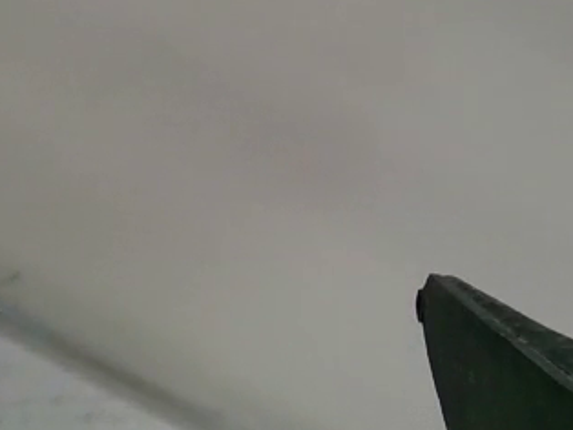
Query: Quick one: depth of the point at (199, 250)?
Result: Around 51.2 cm
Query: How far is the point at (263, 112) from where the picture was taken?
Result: Around 44.2 cm
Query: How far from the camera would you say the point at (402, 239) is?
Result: Around 46.5 cm
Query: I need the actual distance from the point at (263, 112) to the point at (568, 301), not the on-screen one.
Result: Around 22.4 cm
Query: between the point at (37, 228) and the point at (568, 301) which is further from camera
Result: The point at (37, 228)
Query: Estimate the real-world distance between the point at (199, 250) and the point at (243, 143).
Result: Around 9.7 cm
